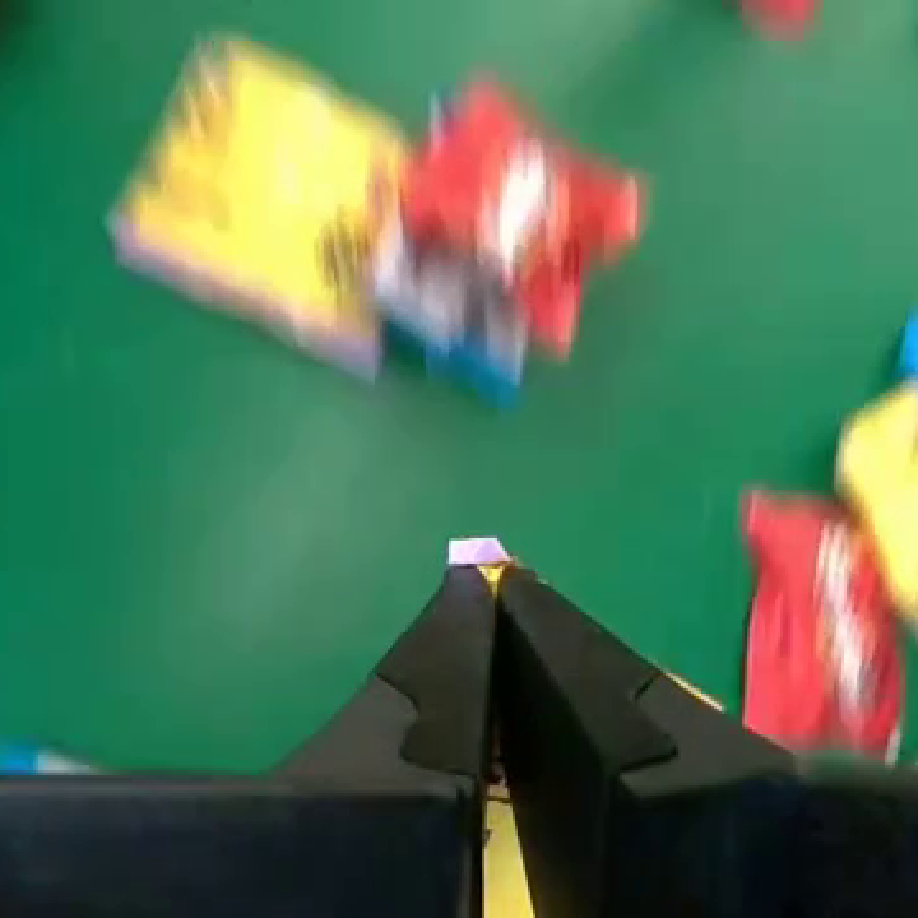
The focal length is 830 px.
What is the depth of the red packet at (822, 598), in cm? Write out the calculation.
True size ≈ 8.7 cm
Endpoints: (821, 500), (824, 744)
Size in the image = √((824 - 821)² + (744 - 500)²) = 244 px
Distance from the camera = focal length × true size / size in the image = 830 × 8.7 / 244 = 29.6 cm
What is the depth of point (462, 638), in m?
0.083
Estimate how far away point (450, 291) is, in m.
0.258
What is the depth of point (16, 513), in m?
0.213
